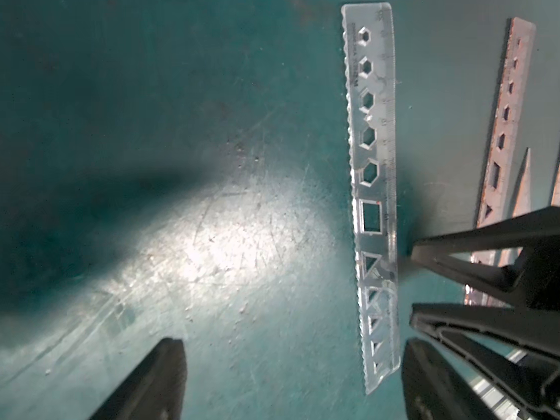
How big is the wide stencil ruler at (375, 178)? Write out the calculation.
Physical size ≈ 20.7 cm
Edge pixels: (366, 3), (386, 376)
Size in pixels = √((386 − 366)² + (376 − 3)²) = 374 px
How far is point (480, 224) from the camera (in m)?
0.245
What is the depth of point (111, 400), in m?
0.072
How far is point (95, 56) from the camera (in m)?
0.103
